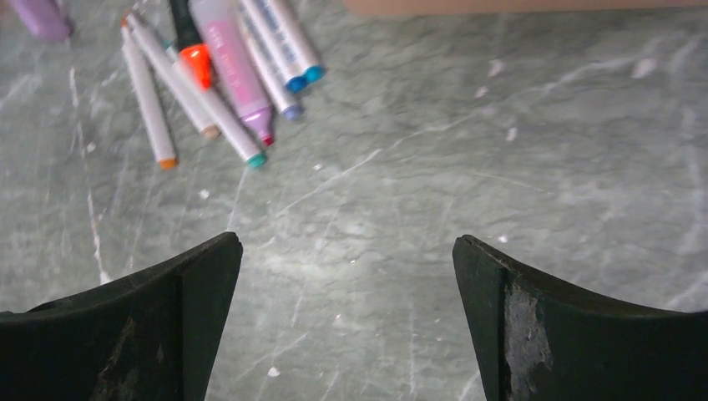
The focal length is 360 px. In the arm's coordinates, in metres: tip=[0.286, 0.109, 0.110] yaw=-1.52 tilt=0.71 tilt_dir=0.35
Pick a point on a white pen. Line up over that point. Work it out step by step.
White pen: pixel (144, 85)
Going straight down, the gripper lands at: (390, 197)
Error right in the picture ≈ -0.185 m
Error up in the picture ≈ 0.079 m
Picture right, in the arm's axes = (cos(yaw), sin(yaw)) = (cos(-1.52), sin(-1.52)) = (0.051, -0.999)
Picture up, in the arm's axes = (-sin(yaw), cos(yaw)) = (0.999, 0.051)
Move = error right * picture right + error up * picture up = -0.185 * (0.051, -0.999) + 0.079 * (0.999, 0.051) = (0.069, 0.189) m
Target = tip + move = (0.286, 0.109) + (0.069, 0.189) = (0.355, 0.298) m
Length of the move = sqrt(0.069^2 + 0.189^2) = 0.201 m
Lined up before the move (within 0.02 m)? 0.201 >= 0.02, so no
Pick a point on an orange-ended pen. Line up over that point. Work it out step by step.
Orange-ended pen: pixel (190, 45)
Going straight down, the gripper lands at: (390, 197)
Error right in the picture ≈ -0.133 m
Error up in the picture ≈ 0.102 m
Picture right, in the arm's axes = (cos(yaw), sin(yaw)) = (cos(-1.52), sin(-1.52)) = (0.051, -0.999)
Picture up, in the arm's axes = (-sin(yaw), cos(yaw)) = (0.999, 0.051)
Move = error right * picture right + error up * picture up = -0.133 * (0.051, -0.999) + 0.102 * (0.999, 0.051) = (0.095, 0.138) m
Target = tip + move = (0.286, 0.109) + (0.095, 0.138) = (0.381, 0.247) m
Length of the move = sqrt(0.095^2 + 0.138^2) = 0.168 m
Lined up before the move (within 0.02 m)? 0.168 >= 0.02, so no
